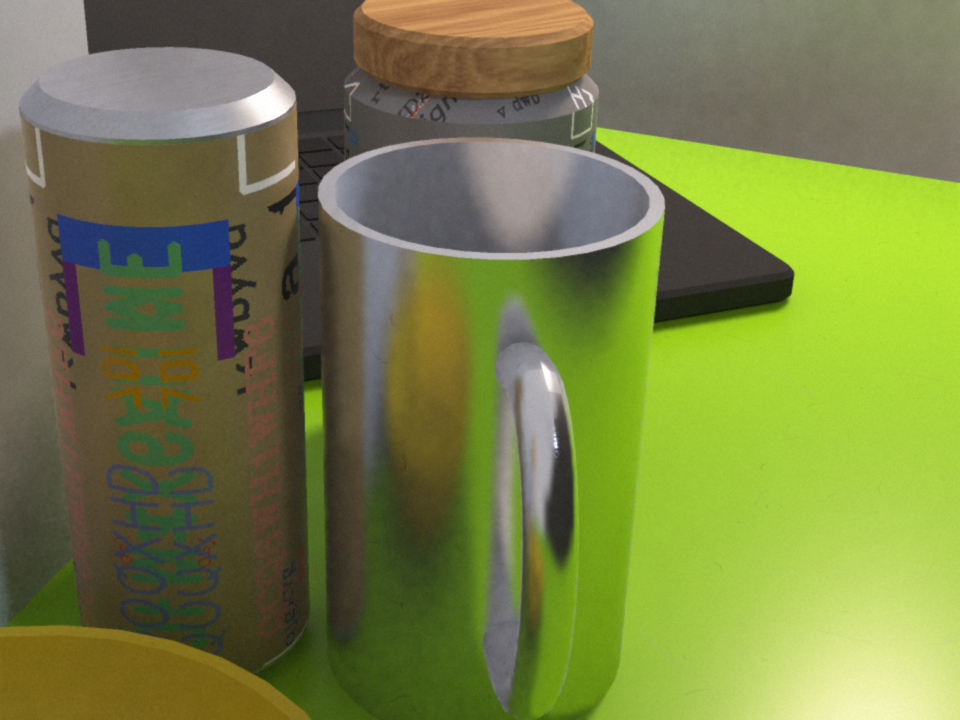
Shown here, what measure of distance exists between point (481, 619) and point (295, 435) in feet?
0.185

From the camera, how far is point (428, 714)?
11.91 inches

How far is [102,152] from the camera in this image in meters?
0.255

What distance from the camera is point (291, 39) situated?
2.082 feet

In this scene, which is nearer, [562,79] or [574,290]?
[574,290]

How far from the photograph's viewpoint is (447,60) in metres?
0.339

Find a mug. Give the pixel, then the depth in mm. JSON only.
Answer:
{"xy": [453, 427], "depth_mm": 269}

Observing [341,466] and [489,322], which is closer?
[489,322]

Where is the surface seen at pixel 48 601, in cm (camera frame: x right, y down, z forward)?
(-10.5, 5.9, 34.4)

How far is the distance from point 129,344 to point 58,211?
2.8cm

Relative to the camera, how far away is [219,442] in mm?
286

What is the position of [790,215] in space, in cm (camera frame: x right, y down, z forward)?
(13.1, -6.1, 59.6)

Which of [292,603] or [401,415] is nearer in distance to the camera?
[401,415]

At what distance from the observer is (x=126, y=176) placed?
257 millimetres

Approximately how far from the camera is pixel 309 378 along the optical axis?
0.446 m

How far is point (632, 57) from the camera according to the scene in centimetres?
78.7

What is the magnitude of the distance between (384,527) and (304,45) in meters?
0.396
